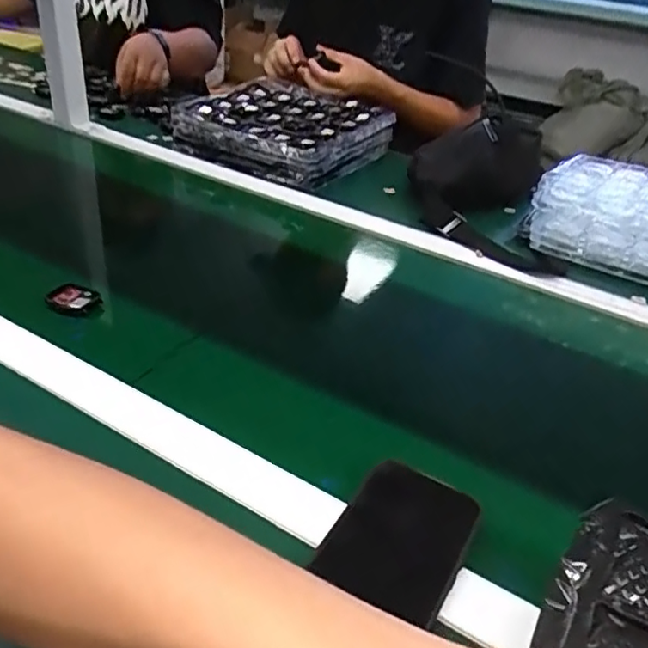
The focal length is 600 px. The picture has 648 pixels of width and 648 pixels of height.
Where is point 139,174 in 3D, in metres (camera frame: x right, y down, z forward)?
(-0.313, -0.255, 1.029)

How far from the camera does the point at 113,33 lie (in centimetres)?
142.6

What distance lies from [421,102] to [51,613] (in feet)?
3.888

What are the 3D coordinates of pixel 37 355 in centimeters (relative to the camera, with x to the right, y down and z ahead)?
(-24.2, 2.7, 50.9)

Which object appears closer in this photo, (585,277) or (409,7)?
(585,277)

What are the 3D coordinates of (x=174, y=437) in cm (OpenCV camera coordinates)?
(-10.9, 8.3, 43.9)

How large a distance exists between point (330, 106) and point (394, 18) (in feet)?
0.873

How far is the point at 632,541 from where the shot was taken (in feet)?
1.046

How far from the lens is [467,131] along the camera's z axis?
2.804 feet

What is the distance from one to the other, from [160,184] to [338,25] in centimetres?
41.9

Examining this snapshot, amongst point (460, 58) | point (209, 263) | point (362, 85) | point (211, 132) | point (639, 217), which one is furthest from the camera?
point (209, 263)

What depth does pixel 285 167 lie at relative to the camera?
0.887 meters

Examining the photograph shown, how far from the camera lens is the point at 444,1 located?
116.3 centimetres

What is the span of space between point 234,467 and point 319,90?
2.641 ft

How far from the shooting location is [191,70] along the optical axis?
1199 mm

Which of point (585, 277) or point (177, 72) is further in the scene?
point (177, 72)

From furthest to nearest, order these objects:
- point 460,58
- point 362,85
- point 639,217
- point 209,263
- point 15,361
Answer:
point 209,263
point 460,58
point 362,85
point 639,217
point 15,361

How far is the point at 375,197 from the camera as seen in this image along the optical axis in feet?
2.956

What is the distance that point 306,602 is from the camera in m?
0.191

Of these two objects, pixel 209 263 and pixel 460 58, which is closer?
pixel 460 58

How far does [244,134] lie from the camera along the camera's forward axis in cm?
91.5

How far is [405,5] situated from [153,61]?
0.478 meters

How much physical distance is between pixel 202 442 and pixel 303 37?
83.4 cm
